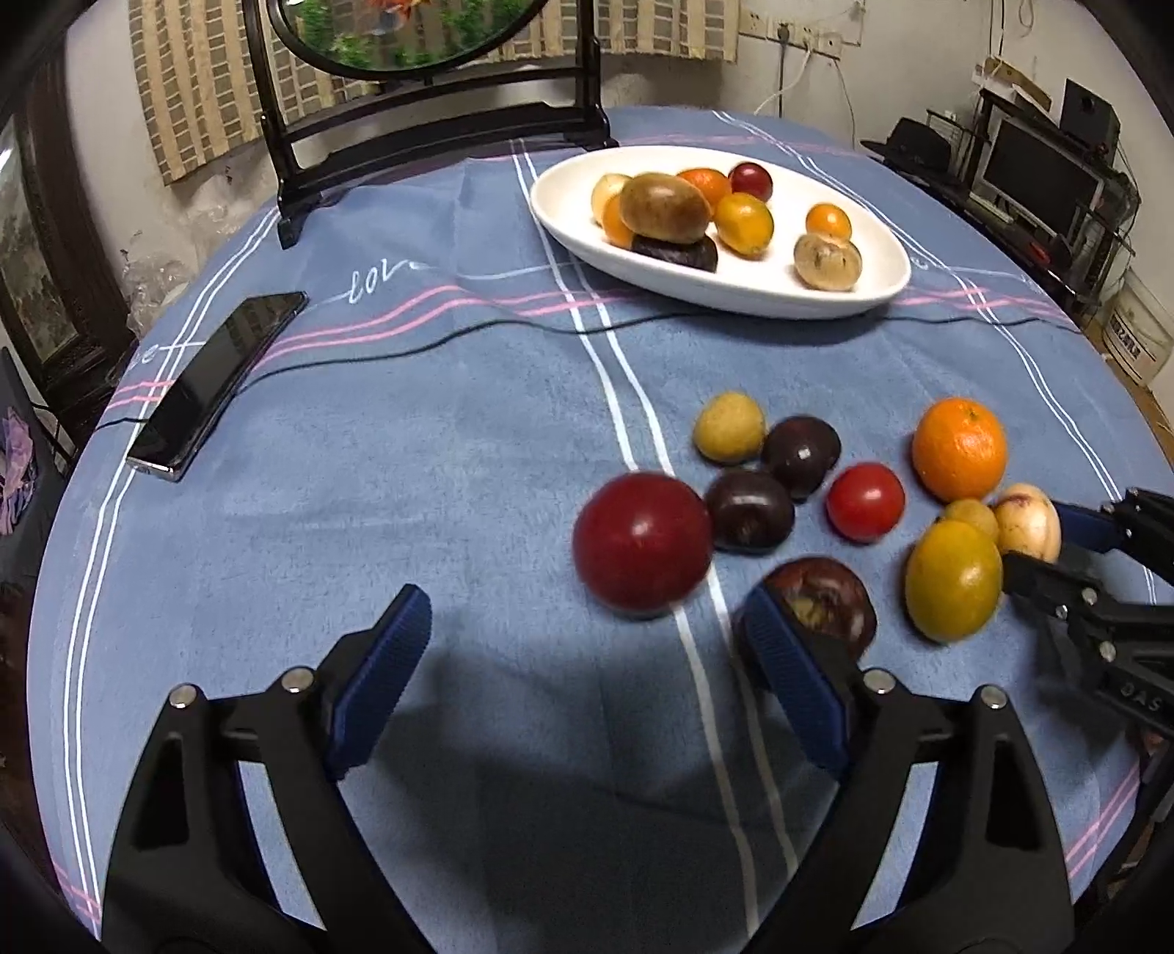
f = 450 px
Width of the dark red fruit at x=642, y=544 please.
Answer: 4 centimeters
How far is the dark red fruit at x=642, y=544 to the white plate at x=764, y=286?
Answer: 13 centimeters
